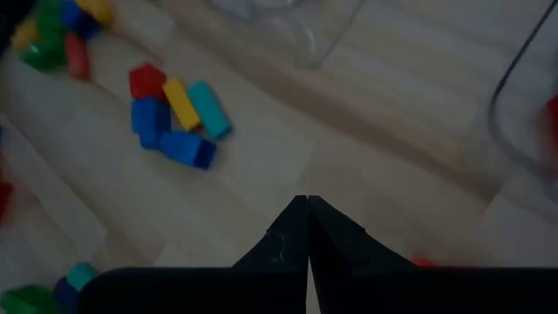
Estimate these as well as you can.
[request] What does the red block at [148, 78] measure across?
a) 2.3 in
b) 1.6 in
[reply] b)
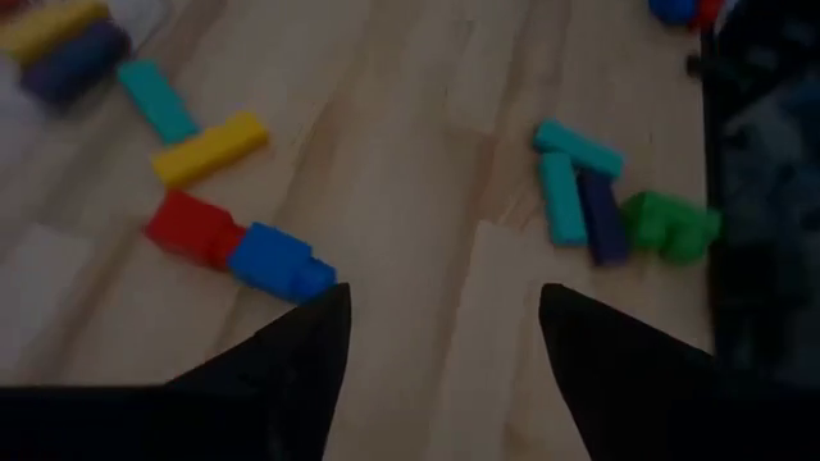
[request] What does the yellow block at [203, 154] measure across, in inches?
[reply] 1.0 in.
